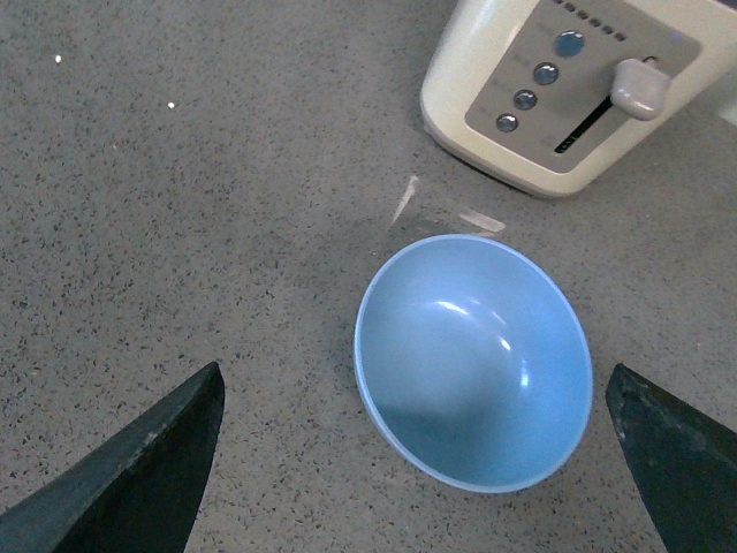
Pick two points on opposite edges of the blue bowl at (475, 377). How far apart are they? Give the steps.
Actual span ~ 13.5 cm
Edge pixels: (473, 236), (473, 490)
Apparent span = 490 - 236 = 254 px
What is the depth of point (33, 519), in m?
0.059
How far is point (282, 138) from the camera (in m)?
0.332
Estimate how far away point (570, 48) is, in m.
0.250
